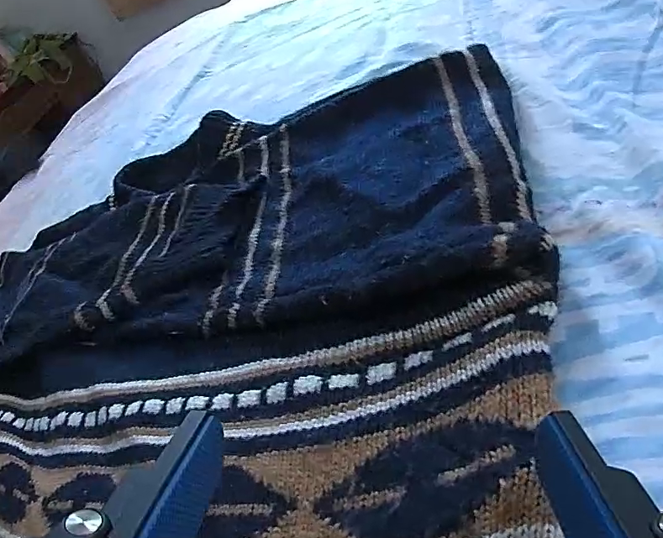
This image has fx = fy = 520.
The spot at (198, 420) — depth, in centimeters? 10.9 cm
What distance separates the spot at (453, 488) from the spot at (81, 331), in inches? 10.0 in
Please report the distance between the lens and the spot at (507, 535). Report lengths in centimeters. 11.0 cm
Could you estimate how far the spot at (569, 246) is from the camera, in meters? 0.189 m
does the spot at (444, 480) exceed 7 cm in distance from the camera yes
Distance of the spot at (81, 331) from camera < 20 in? yes
